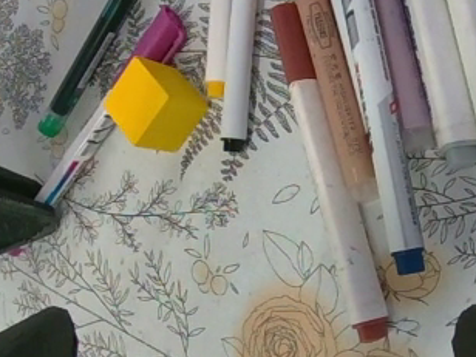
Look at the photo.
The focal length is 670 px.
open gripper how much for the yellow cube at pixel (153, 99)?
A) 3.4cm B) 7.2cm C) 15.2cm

A

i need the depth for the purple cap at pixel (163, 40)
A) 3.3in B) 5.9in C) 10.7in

C

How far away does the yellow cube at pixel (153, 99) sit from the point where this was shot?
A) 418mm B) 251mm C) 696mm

B

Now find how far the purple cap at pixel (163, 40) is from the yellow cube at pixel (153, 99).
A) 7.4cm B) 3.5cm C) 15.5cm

B

